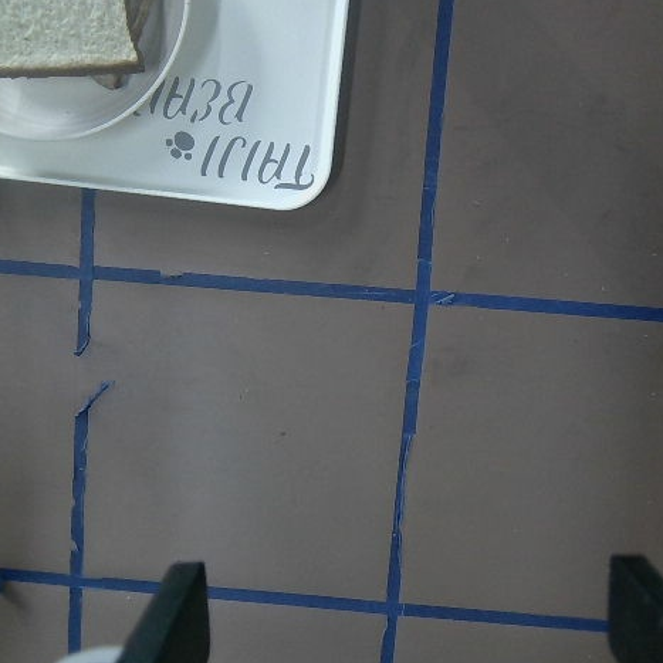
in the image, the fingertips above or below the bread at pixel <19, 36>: below
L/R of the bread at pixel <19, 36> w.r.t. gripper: left
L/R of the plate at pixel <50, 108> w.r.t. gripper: left
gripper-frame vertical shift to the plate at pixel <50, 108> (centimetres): up 18.3
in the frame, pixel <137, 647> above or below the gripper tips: below
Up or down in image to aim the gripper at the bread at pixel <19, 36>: up
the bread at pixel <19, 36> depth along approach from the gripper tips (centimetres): 29.0
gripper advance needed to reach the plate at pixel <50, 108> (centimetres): 33.0
